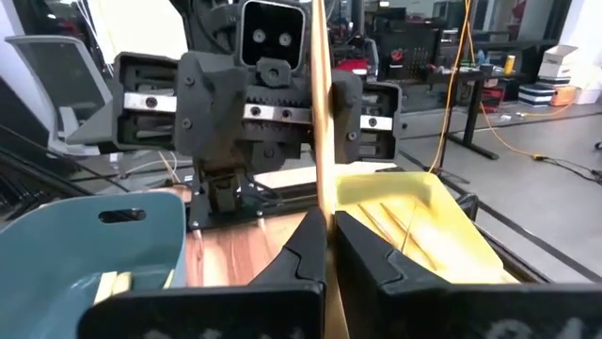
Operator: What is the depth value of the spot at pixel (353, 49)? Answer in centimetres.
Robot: 256.2
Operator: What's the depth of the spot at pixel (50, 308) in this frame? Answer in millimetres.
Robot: 368
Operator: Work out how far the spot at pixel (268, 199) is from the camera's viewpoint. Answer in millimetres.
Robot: 567
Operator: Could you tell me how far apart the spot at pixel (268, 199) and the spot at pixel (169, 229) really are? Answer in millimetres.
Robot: 195
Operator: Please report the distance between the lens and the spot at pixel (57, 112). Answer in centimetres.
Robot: 178.6
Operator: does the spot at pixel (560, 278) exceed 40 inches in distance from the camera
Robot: yes
